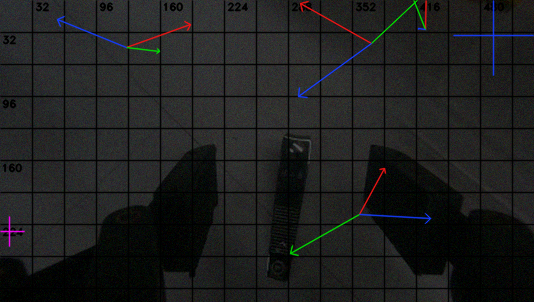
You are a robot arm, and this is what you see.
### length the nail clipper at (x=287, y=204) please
5.7 centimeters

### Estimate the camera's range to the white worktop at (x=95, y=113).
13.1 centimeters

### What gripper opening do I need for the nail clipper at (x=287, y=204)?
1.0 centimeters

